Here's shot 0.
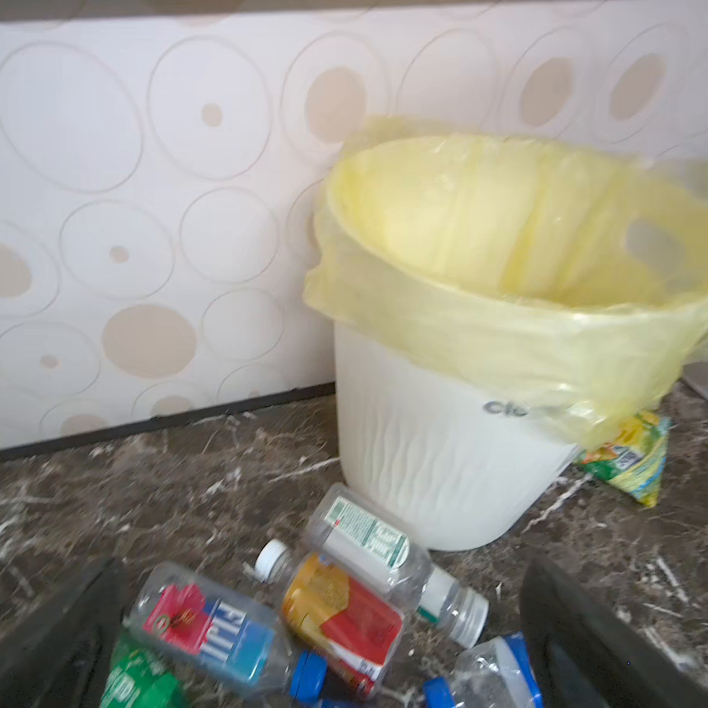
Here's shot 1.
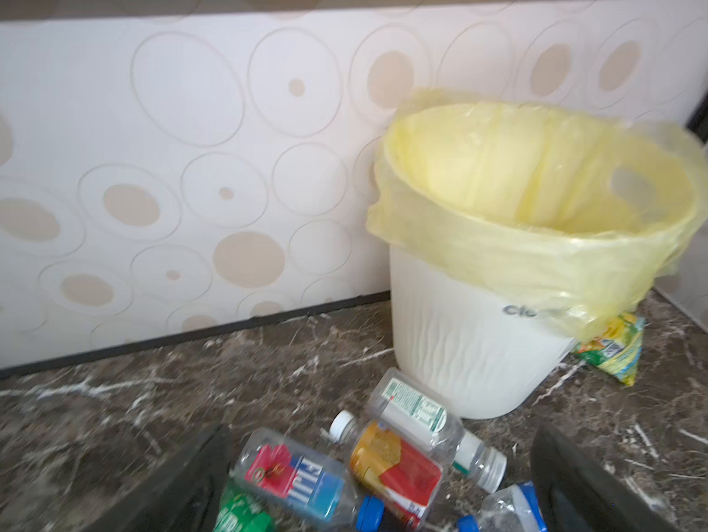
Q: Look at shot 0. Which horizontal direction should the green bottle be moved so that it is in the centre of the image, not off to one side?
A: right
